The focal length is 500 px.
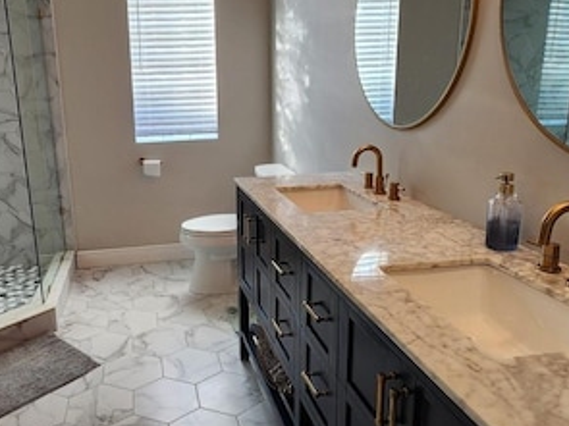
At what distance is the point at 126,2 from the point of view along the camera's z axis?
3.26m

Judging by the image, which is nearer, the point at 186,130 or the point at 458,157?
the point at 458,157

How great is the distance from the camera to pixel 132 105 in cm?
347

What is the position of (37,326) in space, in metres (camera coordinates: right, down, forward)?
(-1.41, 0.64, 2.71)

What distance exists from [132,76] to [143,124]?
0.36 m

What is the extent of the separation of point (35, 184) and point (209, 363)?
1.70m

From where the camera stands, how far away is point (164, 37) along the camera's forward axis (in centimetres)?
341

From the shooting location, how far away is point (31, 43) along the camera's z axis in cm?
309

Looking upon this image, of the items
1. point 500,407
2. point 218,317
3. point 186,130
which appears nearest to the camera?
point 500,407

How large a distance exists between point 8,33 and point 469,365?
339cm

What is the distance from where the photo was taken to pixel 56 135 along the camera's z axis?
11.1 feet

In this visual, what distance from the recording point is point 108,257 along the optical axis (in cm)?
371

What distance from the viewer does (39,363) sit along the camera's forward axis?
8.17 feet

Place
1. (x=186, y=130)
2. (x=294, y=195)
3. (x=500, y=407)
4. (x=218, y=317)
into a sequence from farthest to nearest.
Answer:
(x=186, y=130)
(x=218, y=317)
(x=294, y=195)
(x=500, y=407)

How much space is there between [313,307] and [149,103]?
98.9 inches

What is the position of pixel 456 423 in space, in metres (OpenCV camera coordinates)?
(0.27, 0.34, 0.91)

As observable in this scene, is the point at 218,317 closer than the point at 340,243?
No

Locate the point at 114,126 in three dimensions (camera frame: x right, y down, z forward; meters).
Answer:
(-1.25, -0.64, 3.47)

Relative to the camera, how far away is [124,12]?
3.26 metres

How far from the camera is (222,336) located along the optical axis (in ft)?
9.29

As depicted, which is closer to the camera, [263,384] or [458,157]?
[458,157]

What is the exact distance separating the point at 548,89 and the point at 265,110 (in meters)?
2.55

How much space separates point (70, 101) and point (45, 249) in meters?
1.06
